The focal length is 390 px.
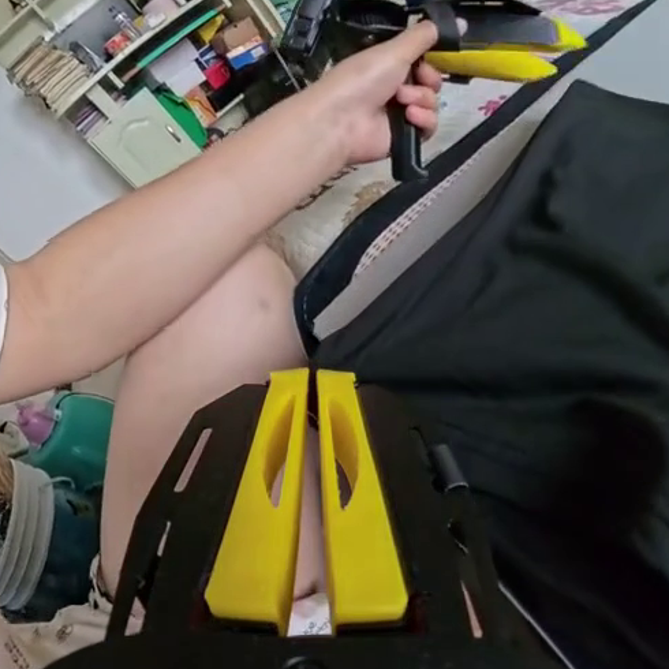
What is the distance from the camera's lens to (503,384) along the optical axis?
22.8 cm

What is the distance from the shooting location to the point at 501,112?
0.423 metres

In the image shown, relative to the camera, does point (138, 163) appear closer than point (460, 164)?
No

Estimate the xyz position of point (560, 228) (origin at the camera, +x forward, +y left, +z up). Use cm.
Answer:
(24.6, -15.9, 7.7)

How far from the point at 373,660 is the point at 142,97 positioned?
260.3 centimetres

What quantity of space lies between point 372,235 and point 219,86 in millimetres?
2709

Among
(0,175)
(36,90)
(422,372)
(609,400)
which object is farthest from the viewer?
(0,175)

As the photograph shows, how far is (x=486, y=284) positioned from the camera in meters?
0.268

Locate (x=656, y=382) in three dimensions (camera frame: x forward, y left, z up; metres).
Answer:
(0.173, -0.180, -0.021)

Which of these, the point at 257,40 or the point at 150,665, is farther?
the point at 257,40

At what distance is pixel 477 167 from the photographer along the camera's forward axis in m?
0.369

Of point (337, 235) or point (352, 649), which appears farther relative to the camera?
point (337, 235)

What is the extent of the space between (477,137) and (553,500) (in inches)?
15.58

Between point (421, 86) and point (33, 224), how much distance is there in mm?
3048

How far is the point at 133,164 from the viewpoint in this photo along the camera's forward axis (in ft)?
6.684

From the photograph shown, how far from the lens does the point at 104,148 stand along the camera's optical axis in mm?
1885

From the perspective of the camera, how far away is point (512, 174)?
0.302m

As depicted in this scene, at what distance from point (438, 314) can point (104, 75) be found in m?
2.468

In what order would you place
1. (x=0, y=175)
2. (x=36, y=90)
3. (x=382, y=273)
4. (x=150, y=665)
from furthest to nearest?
(x=0, y=175)
(x=36, y=90)
(x=382, y=273)
(x=150, y=665)

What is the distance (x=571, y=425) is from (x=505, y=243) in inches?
5.64

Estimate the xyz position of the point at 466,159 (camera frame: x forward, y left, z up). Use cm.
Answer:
(39.0, -14.3, 19.2)

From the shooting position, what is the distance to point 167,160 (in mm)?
2146

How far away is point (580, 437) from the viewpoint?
0.623 ft
